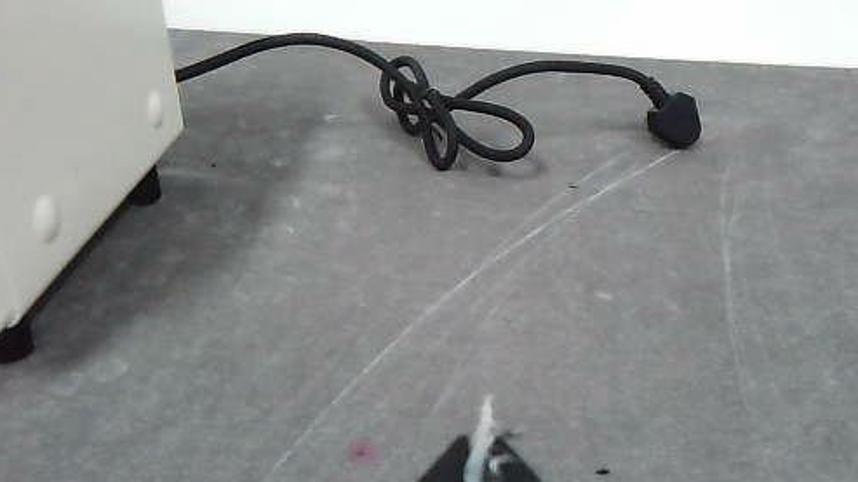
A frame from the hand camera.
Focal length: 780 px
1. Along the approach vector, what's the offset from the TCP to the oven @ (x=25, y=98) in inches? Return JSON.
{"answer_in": 7.0}
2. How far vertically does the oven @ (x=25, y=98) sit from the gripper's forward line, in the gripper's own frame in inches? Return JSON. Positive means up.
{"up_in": 1.5}
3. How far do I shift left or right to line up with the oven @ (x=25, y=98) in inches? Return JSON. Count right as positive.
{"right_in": -6.5}
